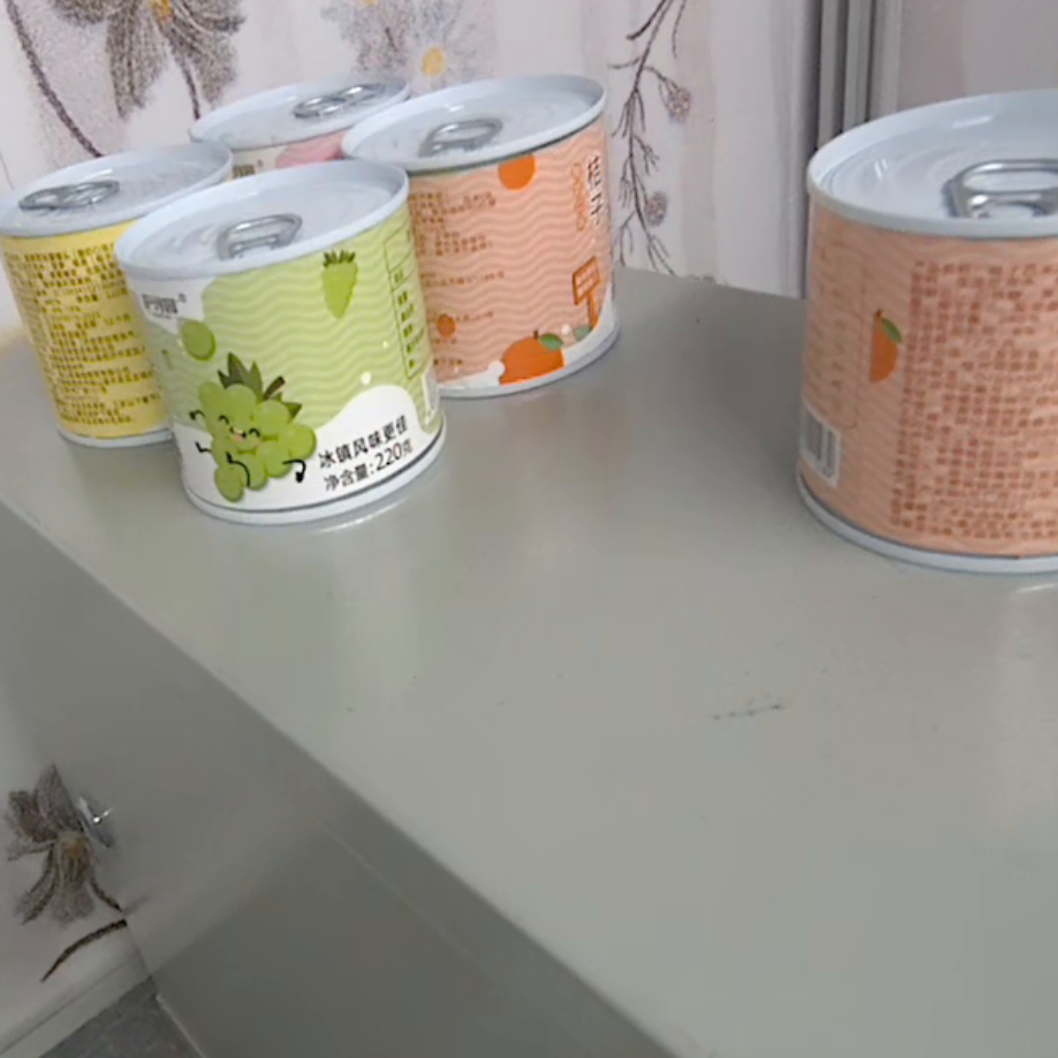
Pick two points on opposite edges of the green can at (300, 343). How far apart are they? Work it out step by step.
Real size ≈ 6.5 cm
Edge pixels: (158, 372), (422, 319)
Size in pixels = √((422 - 158)² + (372 - 319)²) = 269 px
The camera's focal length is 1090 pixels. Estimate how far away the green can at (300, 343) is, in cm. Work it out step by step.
Depth = focal length × real size / size in pixels = 1090 × 6.5 / 269 = 26.3 cm
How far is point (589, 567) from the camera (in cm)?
23.5
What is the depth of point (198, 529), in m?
0.282
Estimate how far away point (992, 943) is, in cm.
14.6
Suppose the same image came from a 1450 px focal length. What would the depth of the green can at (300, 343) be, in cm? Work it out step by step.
Depth = focal length × real size / size in pixels = 1450 × 6.5 / 269 = 35.0 cm
